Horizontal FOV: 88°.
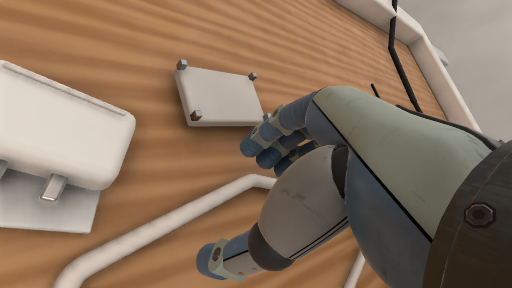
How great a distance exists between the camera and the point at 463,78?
71.21 inches

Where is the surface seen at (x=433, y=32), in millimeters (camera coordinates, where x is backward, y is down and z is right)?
(-1919, -801, 1274)

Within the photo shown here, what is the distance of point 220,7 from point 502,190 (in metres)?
0.352

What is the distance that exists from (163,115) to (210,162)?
0.179 ft

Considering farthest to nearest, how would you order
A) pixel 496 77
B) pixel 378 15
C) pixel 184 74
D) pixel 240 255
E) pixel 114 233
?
pixel 496 77, pixel 378 15, pixel 184 74, pixel 114 233, pixel 240 255

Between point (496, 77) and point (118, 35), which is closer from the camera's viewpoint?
point (118, 35)

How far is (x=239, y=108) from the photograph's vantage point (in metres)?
0.253

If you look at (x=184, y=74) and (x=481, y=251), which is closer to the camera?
(x=481, y=251)

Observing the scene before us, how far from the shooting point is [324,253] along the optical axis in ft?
0.894

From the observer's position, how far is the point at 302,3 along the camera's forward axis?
51.0 cm

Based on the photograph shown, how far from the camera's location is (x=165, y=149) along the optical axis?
20.7 centimetres

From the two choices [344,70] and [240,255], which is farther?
[344,70]

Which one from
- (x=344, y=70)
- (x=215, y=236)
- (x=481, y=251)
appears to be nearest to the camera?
(x=481, y=251)

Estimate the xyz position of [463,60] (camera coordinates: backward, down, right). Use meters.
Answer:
(-1.804, -0.564, 1.401)

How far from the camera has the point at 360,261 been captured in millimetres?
290

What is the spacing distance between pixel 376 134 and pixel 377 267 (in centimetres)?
3.2

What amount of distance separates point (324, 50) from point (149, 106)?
37.1 centimetres

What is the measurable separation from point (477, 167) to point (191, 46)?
269mm

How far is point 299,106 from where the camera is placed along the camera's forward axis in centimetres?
12.9

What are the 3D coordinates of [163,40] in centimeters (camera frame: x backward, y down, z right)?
(-25.1, -9.7, -8.7)

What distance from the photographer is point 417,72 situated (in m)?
0.927

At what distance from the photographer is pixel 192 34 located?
0.280 metres

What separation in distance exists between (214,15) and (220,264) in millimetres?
293
